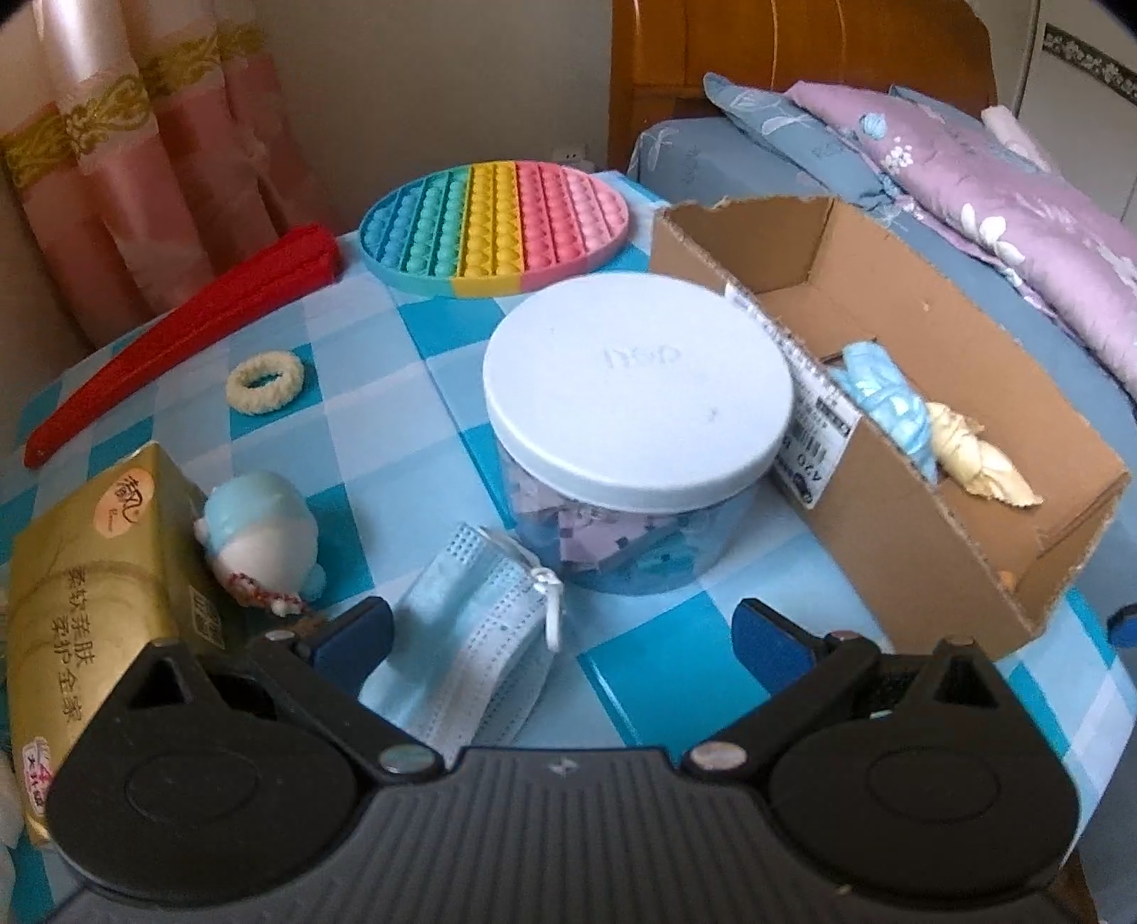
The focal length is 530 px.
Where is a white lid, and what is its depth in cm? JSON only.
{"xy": [633, 392], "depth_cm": 15.3}
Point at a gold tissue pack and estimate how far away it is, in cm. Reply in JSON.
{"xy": [120, 566], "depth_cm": 12.5}
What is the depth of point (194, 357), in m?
0.279
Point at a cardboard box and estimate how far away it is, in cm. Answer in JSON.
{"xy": [937, 563], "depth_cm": 13.3}
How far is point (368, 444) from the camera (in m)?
0.234
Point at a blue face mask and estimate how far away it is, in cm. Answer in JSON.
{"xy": [463, 675], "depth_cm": 14.2}
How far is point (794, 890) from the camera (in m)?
0.034
